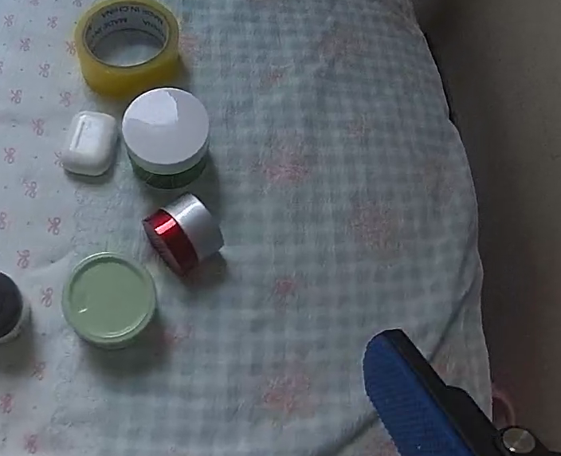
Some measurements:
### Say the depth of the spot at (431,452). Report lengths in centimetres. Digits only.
8.9

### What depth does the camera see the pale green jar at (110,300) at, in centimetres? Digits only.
33.3

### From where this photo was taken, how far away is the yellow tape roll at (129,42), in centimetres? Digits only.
43.9

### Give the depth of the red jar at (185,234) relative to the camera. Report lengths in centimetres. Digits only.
35.2

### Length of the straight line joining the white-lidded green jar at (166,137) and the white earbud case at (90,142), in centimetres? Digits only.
7.4

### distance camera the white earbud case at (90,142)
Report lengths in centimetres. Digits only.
38.3

